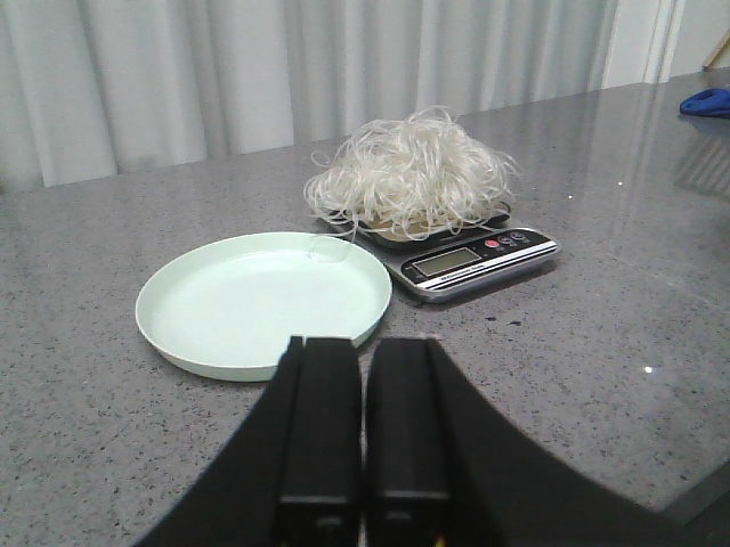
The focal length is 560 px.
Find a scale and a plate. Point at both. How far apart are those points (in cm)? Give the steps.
Scale: pixel (445, 267), depth ≈ 43.8 cm
Plate: pixel (221, 310), depth ≈ 41.9 cm
Difference across the image ≈ 17.3 cm
Depth difference = 43.8 - 41.9 = 1.9 cm
Distance = √(difference across the image² + depth difference²) = √(17.3² + 1.9²) = 17.4 cm
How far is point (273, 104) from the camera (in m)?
0.78
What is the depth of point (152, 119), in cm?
72.0
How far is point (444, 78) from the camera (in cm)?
92.9
